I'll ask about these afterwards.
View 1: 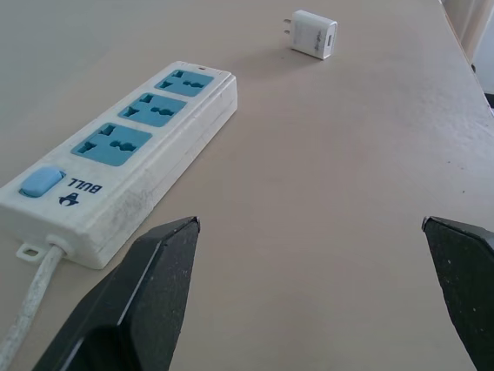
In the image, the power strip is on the left.
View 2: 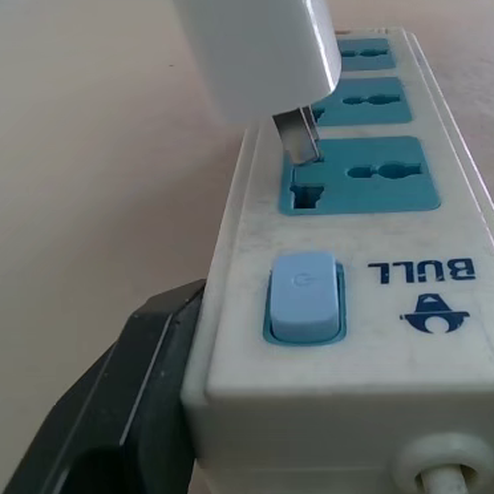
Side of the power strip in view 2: right.
